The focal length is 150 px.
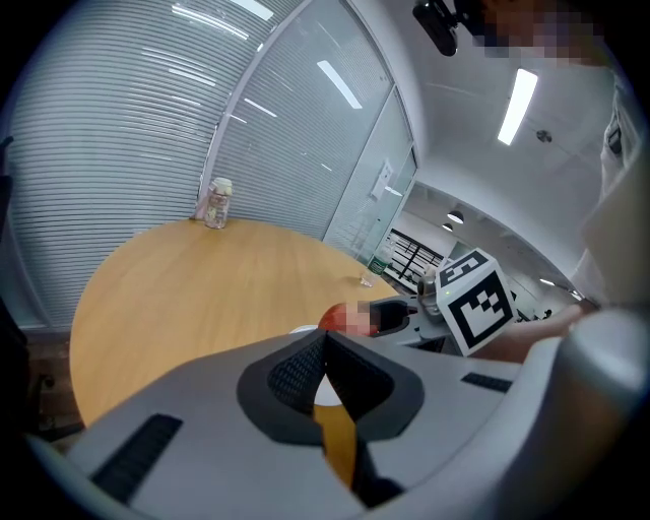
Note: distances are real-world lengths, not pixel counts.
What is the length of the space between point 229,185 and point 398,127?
6.267 feet

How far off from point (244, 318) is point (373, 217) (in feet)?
6.978

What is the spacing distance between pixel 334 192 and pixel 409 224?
13.981ft

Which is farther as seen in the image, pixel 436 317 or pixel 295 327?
pixel 295 327

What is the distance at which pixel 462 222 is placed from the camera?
3487 mm

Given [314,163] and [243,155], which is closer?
[243,155]

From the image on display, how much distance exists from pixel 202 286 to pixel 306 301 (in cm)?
23.5

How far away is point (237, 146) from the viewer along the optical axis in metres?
0.549

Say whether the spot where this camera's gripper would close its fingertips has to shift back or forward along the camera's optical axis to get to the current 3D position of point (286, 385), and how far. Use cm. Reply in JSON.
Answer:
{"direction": "back", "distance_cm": 4.8}

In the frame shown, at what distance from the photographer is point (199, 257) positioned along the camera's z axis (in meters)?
0.328

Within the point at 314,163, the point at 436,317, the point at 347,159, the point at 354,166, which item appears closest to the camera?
the point at 436,317

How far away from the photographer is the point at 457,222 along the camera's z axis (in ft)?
12.371

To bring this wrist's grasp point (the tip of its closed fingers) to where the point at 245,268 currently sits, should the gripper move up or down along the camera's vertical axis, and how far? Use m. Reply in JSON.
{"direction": "up", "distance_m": 0.028}

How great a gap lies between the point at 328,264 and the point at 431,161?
333.4cm

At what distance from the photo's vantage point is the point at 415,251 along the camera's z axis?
2.963 m

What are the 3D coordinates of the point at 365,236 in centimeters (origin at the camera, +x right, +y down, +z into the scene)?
(57.9, -33.8, 221.8)

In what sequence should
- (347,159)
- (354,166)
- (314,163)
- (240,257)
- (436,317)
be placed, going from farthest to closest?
(354,166) > (347,159) > (314,163) > (240,257) > (436,317)

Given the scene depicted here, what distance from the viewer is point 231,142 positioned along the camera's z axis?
52.0 cm

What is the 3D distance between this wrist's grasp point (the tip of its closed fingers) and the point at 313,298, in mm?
289

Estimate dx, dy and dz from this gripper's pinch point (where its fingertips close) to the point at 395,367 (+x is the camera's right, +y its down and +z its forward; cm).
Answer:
(2.3, -0.5, -5.3)

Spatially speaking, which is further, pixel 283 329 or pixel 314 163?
pixel 314 163

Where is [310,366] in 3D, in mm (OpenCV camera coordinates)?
(-9, 64, 81)

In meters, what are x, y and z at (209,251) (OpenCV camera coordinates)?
(-0.325, -0.021, 0.369)

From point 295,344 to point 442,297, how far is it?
11.6 cm

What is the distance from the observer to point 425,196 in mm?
4071

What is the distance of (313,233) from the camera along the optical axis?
1.306 metres

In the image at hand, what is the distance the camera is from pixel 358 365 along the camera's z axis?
70 millimetres
